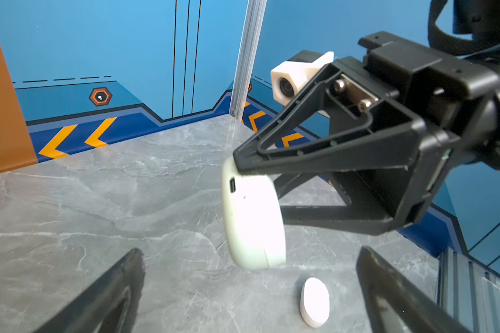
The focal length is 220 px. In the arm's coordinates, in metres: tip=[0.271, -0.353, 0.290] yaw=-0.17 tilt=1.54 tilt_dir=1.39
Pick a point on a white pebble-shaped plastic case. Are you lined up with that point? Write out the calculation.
White pebble-shaped plastic case: at (315, 296)
Spot straight below the gripper: (247, 264)
Error right in the image ≈ 0.166 m
Error up in the image ≈ 0.126 m, ignoring height (the point only appears below the landing spot because of the viewpoint)
Image right, in the arm's axes = (cos(yaw), sin(yaw)) = (cos(-0.17), sin(-0.17)) = (0.986, -0.169)
Image up, in the arm's axes = (-sin(yaw), cos(yaw)) = (0.169, 0.986)
Move = error right × image right + error up × image up = 0.166 × (0.986, -0.169) + 0.126 × (0.169, 0.986) = (0.185, 0.096) m
Target = tip + move = (0.271, -0.353) + (0.185, 0.096) = (0.456, -0.257) m
Distance to move = √(0.185² + 0.096²) = 0.208 m
Lined up (within 0.02 m)? 0.208 ≥ 0.02, so no
